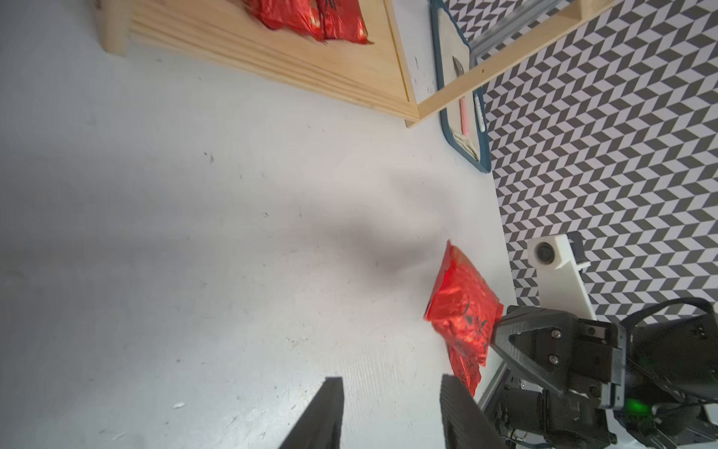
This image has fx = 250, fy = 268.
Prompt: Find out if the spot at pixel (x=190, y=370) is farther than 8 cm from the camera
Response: Yep

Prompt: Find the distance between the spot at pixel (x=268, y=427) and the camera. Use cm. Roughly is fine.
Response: 17 cm

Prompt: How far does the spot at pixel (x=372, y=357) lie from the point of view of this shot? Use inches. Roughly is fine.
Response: 10 in

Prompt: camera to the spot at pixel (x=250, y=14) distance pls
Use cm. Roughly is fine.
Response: 19 cm

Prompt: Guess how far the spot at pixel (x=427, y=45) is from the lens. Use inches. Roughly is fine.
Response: 19 in

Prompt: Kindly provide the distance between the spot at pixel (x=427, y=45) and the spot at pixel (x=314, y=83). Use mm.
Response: 359 mm

